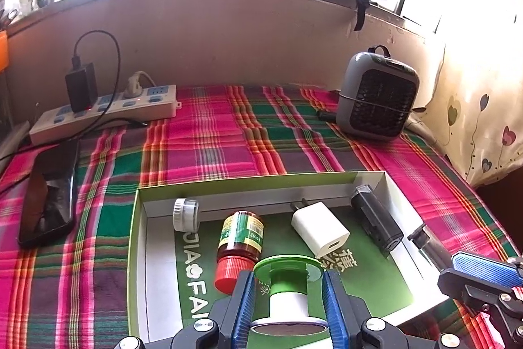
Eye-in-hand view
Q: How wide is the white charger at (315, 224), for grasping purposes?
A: 3.3 cm or so.
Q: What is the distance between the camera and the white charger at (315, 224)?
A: That's 20.5 cm.
